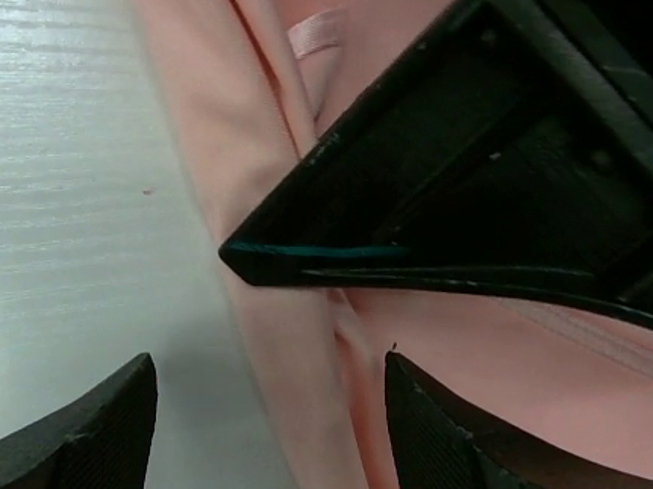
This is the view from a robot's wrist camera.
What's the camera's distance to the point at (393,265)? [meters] 0.128 meters
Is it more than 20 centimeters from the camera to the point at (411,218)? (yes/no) no
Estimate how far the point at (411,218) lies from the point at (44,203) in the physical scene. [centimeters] 8.6 centimeters
